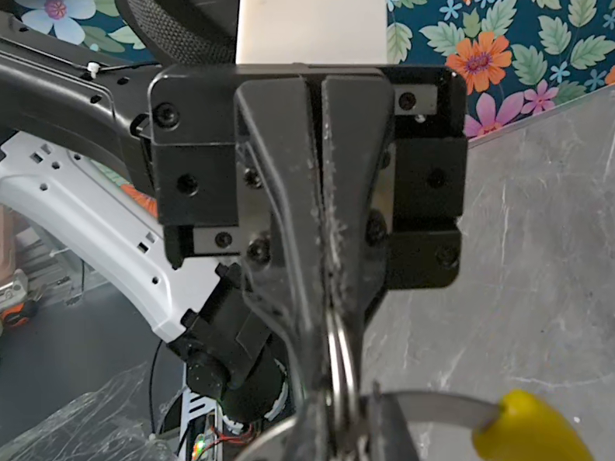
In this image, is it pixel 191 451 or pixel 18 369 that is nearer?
pixel 191 451

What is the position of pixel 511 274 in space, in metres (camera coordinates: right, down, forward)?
(0.220, 0.040, 0.562)

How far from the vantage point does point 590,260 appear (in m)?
0.539

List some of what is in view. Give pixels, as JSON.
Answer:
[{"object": "small split ring", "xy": [344, 370]}]

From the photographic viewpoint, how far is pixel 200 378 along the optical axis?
0.471m

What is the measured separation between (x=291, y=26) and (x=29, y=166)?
32.5cm

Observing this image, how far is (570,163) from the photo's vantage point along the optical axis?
2.083ft

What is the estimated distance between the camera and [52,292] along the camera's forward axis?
800 millimetres

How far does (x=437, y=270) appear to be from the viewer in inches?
7.04

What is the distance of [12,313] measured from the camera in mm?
782

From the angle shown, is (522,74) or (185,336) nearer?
(185,336)

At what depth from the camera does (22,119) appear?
0.332 metres

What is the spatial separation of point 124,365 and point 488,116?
597 mm

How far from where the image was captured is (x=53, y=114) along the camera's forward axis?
0.315m

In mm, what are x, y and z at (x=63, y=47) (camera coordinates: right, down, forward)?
(-152, -109, 325)

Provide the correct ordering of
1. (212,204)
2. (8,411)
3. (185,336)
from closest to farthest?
1. (212,204)
2. (185,336)
3. (8,411)

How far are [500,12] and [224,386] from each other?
574mm

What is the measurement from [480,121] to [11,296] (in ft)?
2.379
